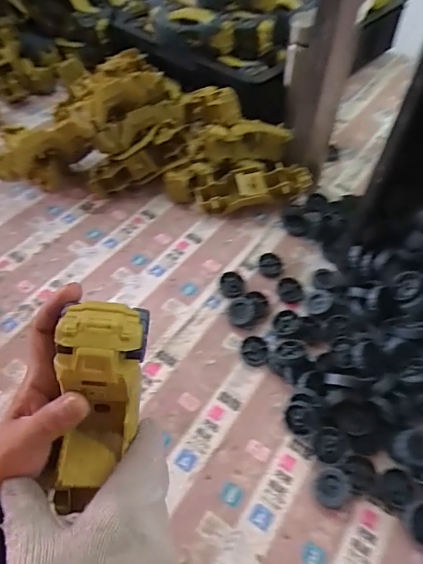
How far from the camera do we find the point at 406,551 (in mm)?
422

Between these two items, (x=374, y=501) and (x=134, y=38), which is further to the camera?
(x=134, y=38)

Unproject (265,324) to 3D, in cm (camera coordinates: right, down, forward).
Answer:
(7.2, 5.8, 57.7)

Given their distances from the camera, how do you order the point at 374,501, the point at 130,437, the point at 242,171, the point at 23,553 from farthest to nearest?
the point at 242,171, the point at 374,501, the point at 130,437, the point at 23,553

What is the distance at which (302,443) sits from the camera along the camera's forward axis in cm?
48.3

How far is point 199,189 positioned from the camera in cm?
69.6

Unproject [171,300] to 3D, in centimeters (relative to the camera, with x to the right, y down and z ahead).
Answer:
(-5.6, 2.6, 59.4)

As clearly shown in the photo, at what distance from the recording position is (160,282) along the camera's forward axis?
620 millimetres

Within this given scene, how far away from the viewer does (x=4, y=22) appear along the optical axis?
39.28 inches

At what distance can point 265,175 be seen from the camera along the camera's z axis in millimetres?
683

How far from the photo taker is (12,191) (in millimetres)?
756

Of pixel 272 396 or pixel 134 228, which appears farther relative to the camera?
pixel 134 228

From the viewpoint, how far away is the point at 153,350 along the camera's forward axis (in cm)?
54.9

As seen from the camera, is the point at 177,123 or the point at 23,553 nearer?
the point at 23,553

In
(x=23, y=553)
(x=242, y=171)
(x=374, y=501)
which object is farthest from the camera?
(x=242, y=171)

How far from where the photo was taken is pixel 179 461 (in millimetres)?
467

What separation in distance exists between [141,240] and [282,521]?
43.2 centimetres

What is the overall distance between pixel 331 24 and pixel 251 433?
51.6cm

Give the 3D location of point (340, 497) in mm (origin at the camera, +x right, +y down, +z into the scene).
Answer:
(131, 219, 436)

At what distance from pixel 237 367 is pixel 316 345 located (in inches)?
4.33

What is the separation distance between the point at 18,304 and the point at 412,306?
51.9 cm

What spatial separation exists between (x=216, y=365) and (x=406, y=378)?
22.3 cm

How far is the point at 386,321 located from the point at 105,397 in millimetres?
388
